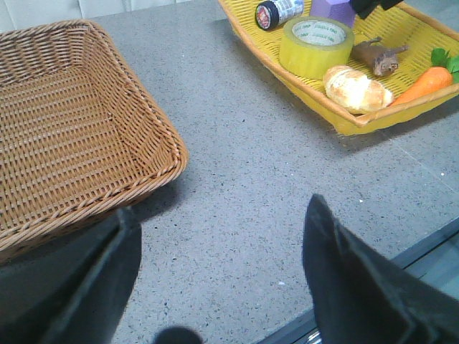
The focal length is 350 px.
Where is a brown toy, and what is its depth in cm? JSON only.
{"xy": [380, 57], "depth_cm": 53.6}
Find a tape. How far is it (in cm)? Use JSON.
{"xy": [300, 57], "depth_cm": 52.9}
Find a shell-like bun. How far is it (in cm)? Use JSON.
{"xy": [361, 94], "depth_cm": 44.8}
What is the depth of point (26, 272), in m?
0.073
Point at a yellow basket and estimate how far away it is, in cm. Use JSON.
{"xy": [402, 25], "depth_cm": 59.2}
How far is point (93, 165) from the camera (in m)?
0.391
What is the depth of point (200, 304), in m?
0.306
